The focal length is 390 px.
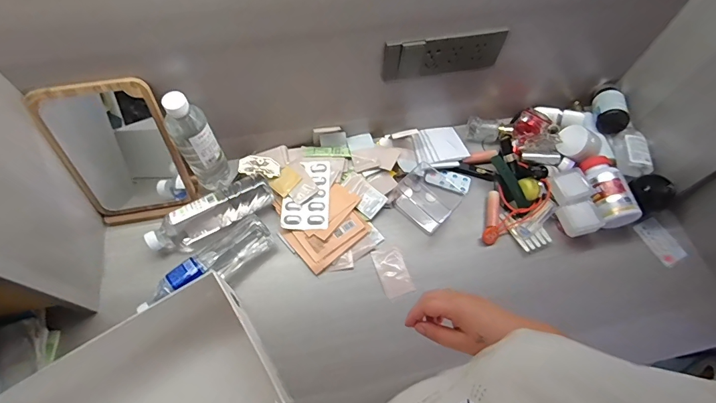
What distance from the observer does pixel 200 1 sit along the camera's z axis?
1.668 feet

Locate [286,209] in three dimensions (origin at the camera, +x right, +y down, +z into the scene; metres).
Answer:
(-0.126, 0.014, 0.691)

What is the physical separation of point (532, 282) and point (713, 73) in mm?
448

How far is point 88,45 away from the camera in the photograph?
0.51m

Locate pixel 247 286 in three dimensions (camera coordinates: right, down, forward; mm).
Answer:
(-182, 141, 645)

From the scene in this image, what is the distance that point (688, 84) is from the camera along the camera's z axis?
0.67 metres

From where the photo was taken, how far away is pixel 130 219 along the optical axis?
68.0 centimetres

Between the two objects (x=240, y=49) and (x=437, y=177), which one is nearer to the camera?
(x=240, y=49)

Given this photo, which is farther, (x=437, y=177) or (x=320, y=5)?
(x=437, y=177)

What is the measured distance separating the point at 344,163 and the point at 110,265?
0.43m

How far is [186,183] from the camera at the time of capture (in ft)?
2.18

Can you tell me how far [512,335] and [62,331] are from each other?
646mm

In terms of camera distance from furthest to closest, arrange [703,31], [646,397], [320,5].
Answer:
[703,31]
[320,5]
[646,397]

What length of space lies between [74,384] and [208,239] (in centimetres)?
27.3

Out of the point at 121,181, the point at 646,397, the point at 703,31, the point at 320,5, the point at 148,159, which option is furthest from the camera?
the point at 148,159

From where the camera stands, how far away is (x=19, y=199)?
488mm

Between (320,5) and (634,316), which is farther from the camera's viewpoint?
(634,316)

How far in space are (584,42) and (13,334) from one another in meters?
1.07

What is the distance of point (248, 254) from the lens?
0.65m

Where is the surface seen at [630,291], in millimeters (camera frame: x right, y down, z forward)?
(463, 153, 662)

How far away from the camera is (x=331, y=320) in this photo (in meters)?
0.63

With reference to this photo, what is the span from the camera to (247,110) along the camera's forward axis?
67.3cm

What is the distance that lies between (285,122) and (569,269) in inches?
22.39
